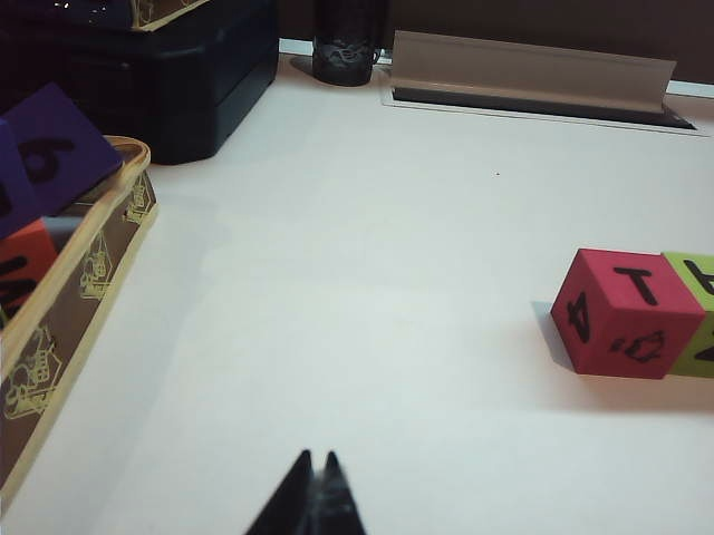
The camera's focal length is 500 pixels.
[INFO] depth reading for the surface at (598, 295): 26.6 cm
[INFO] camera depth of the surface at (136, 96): 37.9 cm
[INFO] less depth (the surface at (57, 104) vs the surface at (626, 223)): The surface at (57, 104)
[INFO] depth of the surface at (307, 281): 32.1 cm
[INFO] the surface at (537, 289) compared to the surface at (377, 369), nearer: The surface at (377, 369)
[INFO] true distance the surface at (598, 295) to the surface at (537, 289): 7.3 cm
